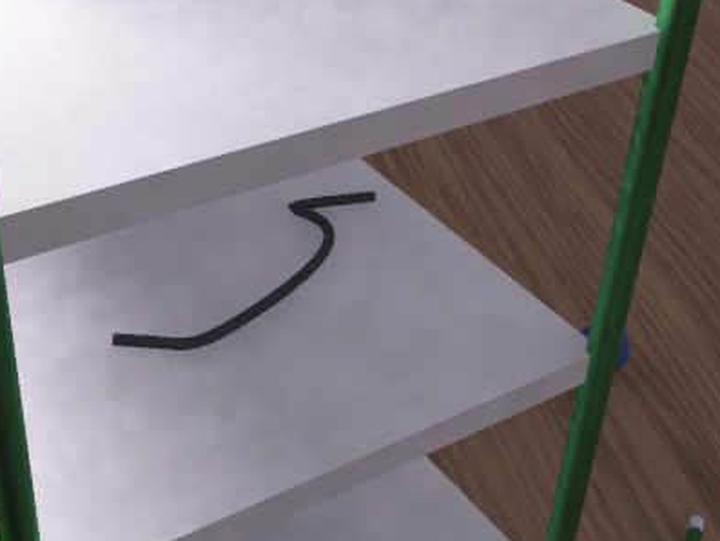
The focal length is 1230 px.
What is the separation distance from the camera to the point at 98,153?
409mm

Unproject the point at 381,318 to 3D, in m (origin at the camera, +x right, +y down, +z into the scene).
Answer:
(0.011, 0.025, 0.633)

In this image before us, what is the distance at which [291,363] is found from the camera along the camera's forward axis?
59.9 cm

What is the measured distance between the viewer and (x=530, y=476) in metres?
0.82

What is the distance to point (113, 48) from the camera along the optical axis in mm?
474

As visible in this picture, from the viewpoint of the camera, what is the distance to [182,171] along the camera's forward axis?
0.41 m

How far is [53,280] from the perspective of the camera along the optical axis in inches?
25.30

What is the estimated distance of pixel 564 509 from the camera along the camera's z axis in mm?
679

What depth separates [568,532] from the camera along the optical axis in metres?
0.69

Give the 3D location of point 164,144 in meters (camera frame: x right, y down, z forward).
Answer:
(-0.067, -0.043, 0.417)

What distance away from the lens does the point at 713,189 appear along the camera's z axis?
1.13 metres
